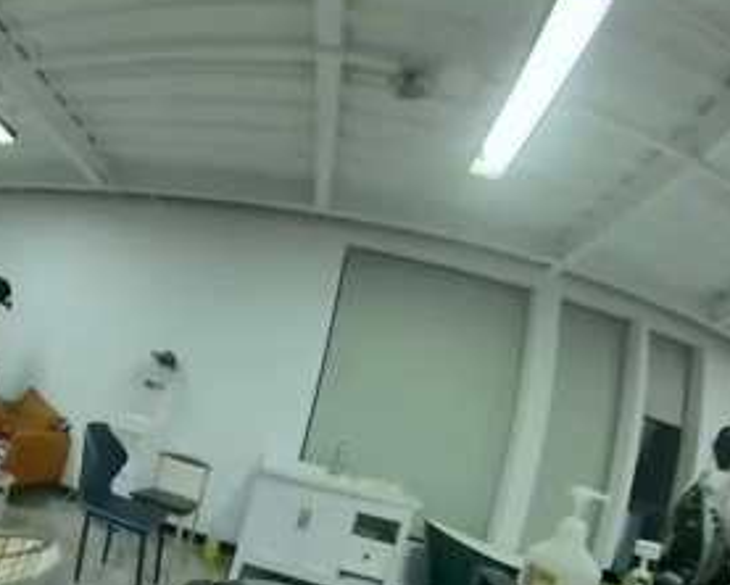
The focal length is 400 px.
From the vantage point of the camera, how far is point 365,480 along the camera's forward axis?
2.690 metres

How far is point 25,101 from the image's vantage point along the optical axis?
1.964m

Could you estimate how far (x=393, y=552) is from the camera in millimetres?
2200

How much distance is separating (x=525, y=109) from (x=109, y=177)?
3.062 meters

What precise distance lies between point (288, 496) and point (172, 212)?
250.3 cm

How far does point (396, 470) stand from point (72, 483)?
8.441ft

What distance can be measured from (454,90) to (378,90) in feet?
1.333

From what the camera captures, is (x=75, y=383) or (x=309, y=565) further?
(x=75, y=383)

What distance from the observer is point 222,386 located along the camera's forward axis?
2767 millimetres

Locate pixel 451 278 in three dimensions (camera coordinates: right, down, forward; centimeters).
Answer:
(70.1, -12.3, 347.0)

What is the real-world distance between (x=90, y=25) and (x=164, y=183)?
1459 millimetres

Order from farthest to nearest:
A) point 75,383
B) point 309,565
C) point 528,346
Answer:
point 528,346 > point 75,383 > point 309,565

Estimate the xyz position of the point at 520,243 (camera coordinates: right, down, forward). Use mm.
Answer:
(1209, -393, 3333)

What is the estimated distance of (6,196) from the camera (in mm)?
3003

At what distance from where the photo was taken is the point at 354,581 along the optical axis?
82.10 inches

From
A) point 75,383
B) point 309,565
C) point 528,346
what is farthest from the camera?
point 528,346

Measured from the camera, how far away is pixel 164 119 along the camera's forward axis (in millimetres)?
2560

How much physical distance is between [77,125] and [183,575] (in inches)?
130.50

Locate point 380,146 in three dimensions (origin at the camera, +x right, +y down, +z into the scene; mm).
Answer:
(132, -956, 2759)

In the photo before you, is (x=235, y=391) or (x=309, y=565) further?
(x=235, y=391)

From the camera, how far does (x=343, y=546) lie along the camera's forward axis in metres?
2.131

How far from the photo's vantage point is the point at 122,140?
2.753 metres
